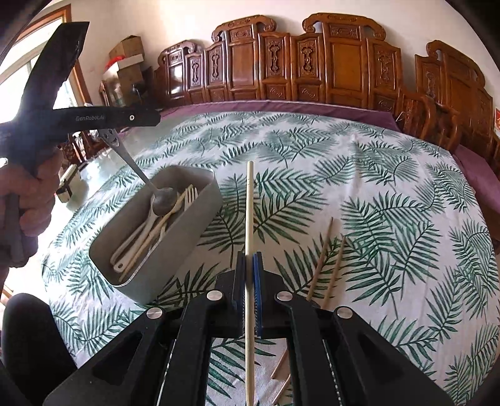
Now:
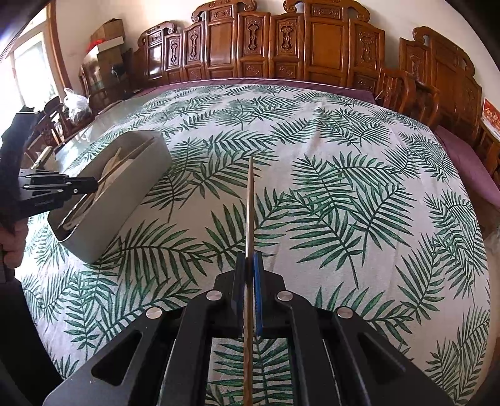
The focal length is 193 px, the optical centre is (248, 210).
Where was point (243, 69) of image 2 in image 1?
[266, 91]
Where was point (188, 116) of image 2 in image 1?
[227, 148]
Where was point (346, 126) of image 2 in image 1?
[380, 163]
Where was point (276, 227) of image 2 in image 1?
[333, 271]
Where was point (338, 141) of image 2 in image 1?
[376, 180]
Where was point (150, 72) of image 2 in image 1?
[172, 92]
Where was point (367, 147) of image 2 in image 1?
[400, 184]
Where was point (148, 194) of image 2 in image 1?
[203, 235]
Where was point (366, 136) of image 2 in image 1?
[398, 173]
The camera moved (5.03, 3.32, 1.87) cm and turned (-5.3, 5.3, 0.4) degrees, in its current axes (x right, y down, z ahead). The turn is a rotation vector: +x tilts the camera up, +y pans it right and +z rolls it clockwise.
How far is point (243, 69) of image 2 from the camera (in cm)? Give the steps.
In image 1: (266, 91)
Lens distortion: too large to triangulate
Depth by eye ≈ 102.3 cm
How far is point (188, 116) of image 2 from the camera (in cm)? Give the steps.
In image 1: (227, 148)
Lens distortion: too large to triangulate
Depth by eye ≈ 39.4 cm
